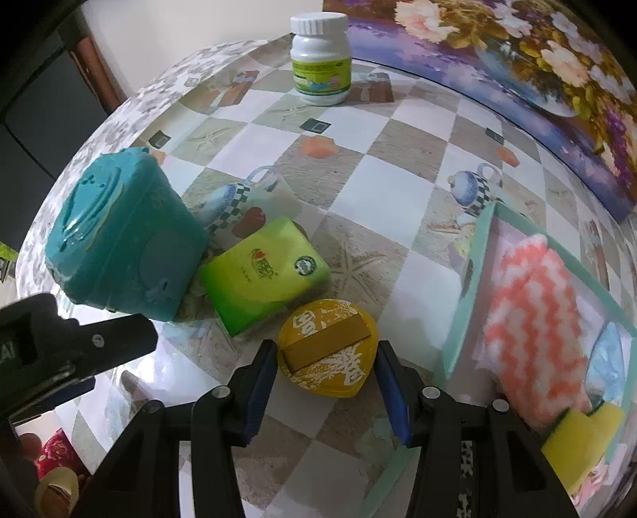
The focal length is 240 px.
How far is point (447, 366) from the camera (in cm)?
10.9
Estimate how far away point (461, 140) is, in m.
0.19
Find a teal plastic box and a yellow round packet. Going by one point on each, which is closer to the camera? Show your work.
Teal plastic box: at (124, 245), depth ~ 8.5 cm
Yellow round packet: at (341, 373), depth ~ 10.9 cm
Compare the depths: 8.5 < 10.9
Closer: teal plastic box
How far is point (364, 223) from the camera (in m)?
0.16
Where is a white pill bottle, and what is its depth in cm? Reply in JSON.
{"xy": [323, 76], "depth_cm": 17.0}
